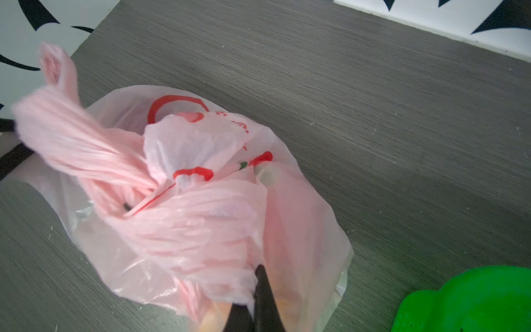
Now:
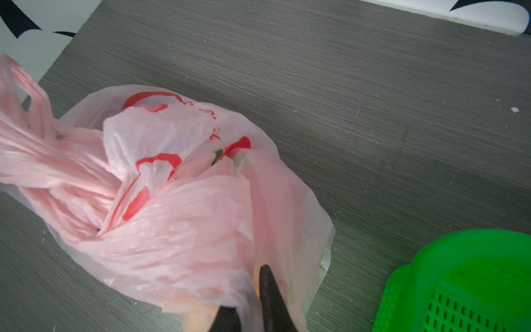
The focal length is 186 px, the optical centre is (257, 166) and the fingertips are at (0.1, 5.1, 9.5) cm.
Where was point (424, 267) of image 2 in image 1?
[450, 302]
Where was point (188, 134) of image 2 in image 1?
[223, 148]
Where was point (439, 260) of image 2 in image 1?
[466, 295]
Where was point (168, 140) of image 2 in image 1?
[205, 152]
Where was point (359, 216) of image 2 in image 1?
[372, 236]
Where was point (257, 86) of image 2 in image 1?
[274, 95]
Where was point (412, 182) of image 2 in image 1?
[428, 205]
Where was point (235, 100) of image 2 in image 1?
[251, 108]
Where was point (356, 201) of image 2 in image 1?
[370, 220]
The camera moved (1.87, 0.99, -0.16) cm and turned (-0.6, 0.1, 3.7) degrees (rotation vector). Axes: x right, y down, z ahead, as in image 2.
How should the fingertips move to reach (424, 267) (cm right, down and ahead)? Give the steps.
Match in image 1: (450, 302)
Lens distortion: small
With the camera's turn undone = (450, 302) rotated by (0.6, -0.1, -3.7) degrees = (456, 286)
Parallax in x = 456 - 424 = 32 px
Pixels from centre = 456 - 257 = 199 px
Depth = (focal length · move right - pixels from centre · move ahead) / parallax = (186 · 1.87 - 199 · (-0.16)) / 32 = (347.82 - (-31.84)) / 32 = 379.66 / 32 = 11.9 cm
Right of the camera ≈ 10.7 cm
Down from the camera ≈ 6.0 cm
Offset = (right, down, depth) - fingertips = (10.7, 6.0, 11.9) - (0.1, 5.1, 9.5) = (10.6, 0.9, 2.4) cm
Between the fingers? no
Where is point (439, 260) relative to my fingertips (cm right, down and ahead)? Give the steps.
Match in image 1: (466, 295)
Lens distortion: small
With the camera's turn undone = (466, 295) rotated by (0.6, -0.1, -3.7) degrees = (472, 278)
Parallax in x = 472 - 439 = 33 px
Pixels from centre = 472 - 257 = 215 px
Depth = (focal length · move right - pixels from centre · move ahead) / parallax = (186 · 1.87 - 215 · (-0.16)) / 33 = (347.82 - (-34.4)) / 33 = 382.22 / 33 = 11.6 cm
Right of the camera ≈ 11.4 cm
Down from the camera ≈ 5.4 cm
Offset = (right, down, depth) - fingertips = (11.4, 5.4, 11.6) - (0.1, 5.1, 9.5) = (11.3, 0.3, 2.1) cm
Between the fingers? no
